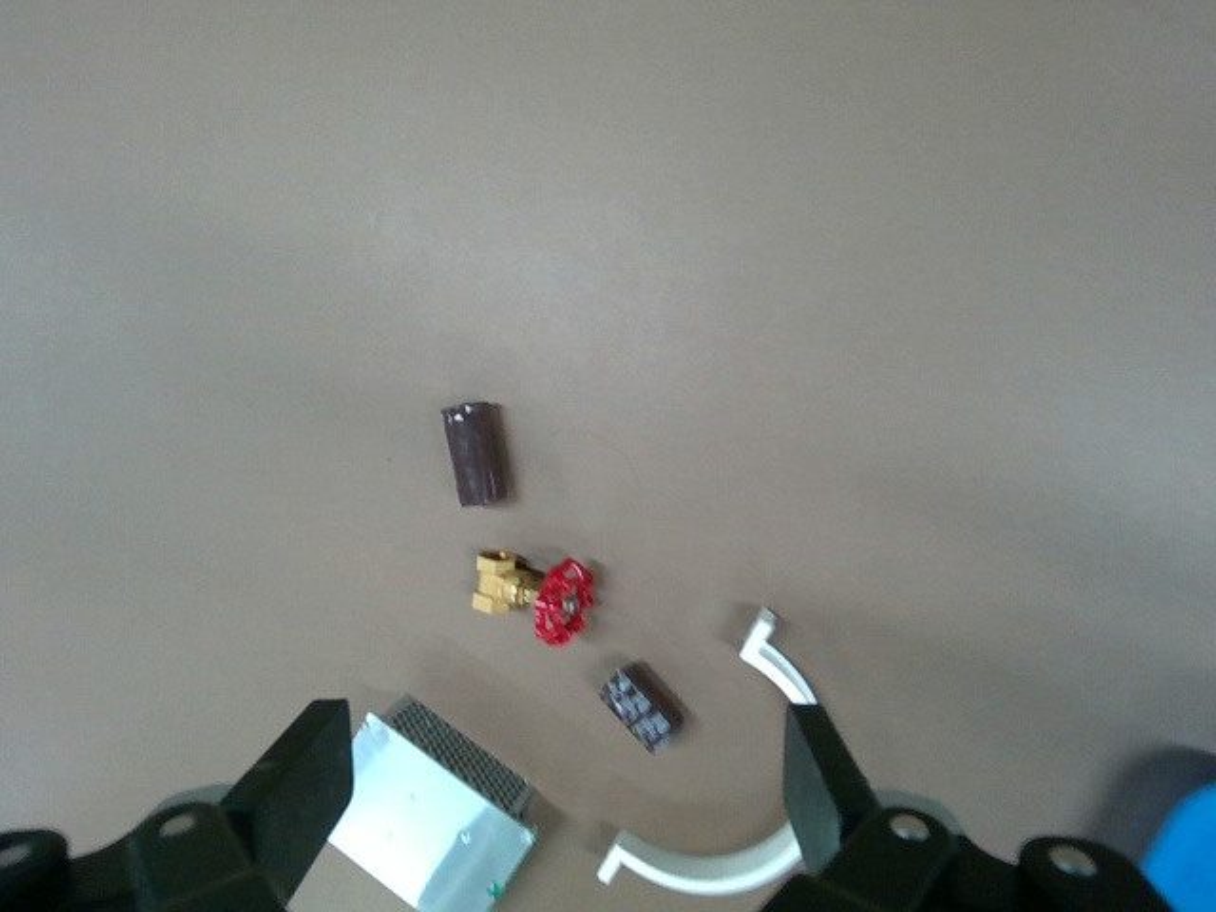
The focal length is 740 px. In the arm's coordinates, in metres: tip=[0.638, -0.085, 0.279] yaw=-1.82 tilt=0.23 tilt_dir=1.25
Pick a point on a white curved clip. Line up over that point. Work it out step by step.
White curved clip: at (736, 873)
Going straight down, the gripper lands at: (705, 533)
Offset right in the image ≈ 0.018 m
Offset up in the image ≈ -0.201 m
Image right, in the arm's axes = (cos(yaw), sin(yaw)) = (cos(-1.82), sin(-1.82)) = (-0.247, -0.969)
Image up, in the arm's axes = (-sin(yaw), cos(yaw)) = (0.969, -0.247)
Move = offset right × image right + offset up × image up = 0.018 × (-0.247, -0.969) + (-0.201) × (0.969, -0.247) = (-0.199, 0.032) m
New position = tip + move = (0.638, -0.085) + (-0.199, 0.032) = (0.439, -0.053) m
Length of the move = √((-0.199)² + 0.032²) = 0.202 m
Lined up before the move (within 0.02 m)? 0.202 ≥ 0.02, so no
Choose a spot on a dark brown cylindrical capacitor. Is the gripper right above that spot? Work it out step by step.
Dark brown cylindrical capacitor: at (470, 422)
Going straight down, the gripper lands at: (705, 533)
Offset right in the image ≈ -0.137 m
Offset up in the image ≈ 0.068 m
Image right, in the arm's axes = (cos(yaw), sin(yaw)) = (cos(-1.82), sin(-1.82)) = (-0.247, -0.969)
Image up, in the arm's axes = (-sin(yaw), cos(yaw)) = (0.969, -0.247)
Move = offset right × image right + offset up × image up = -0.137 × (-0.247, -0.969) + 0.068 × (0.969, -0.247) = (0.100, 0.116) m
New position = tip + move = (0.638, -0.085) + (0.100, 0.116) = (0.738, 0.031) m
Length of the move = √(0.100² + 0.116²) = 0.153 m
Lined up (within 0.02 m)? 0.153 ≥ 0.02, so no
